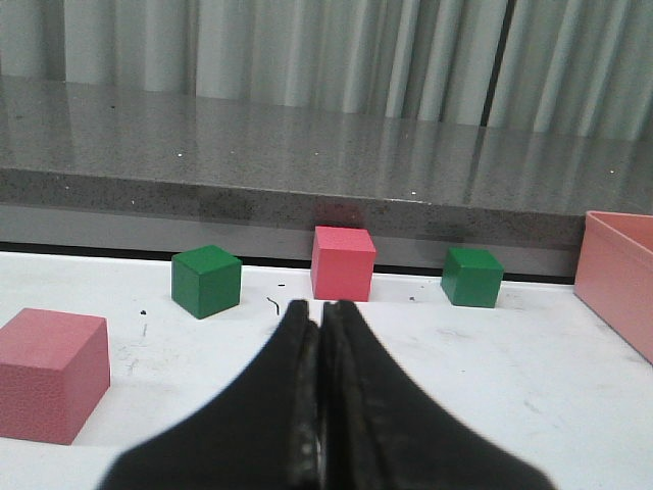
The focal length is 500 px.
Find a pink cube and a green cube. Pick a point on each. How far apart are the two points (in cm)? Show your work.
Pink cube: pixel (53, 351), depth ≈ 31.6 cm
Green cube: pixel (207, 271), depth ≈ 45.7 cm
Difference in the image plane ≈ 7.2 cm
Depth difference = 45.7 − 31.6 = 14.1 cm
Straight-line distance = √(difference in the image plane² + depth difference²) = √(7.2² + 14.1²) = 15.8 cm
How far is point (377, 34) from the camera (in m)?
1.116
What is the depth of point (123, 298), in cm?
48.8
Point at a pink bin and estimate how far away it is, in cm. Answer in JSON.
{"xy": [615, 264], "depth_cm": 53.3}
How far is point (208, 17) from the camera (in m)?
1.068
